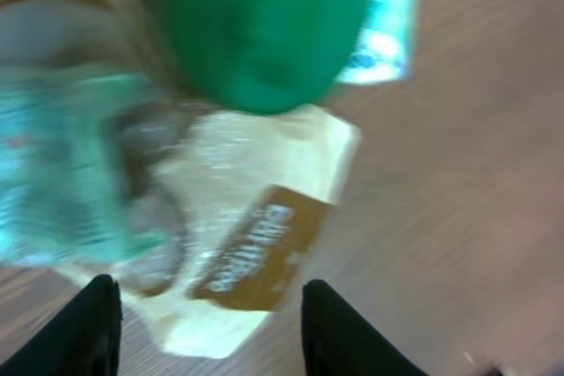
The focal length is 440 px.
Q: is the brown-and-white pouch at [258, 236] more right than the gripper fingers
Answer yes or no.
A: yes
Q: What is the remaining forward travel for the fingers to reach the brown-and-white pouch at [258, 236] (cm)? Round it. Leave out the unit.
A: 9
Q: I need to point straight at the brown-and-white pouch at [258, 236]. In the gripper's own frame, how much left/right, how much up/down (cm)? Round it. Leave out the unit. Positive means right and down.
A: [2, 5]
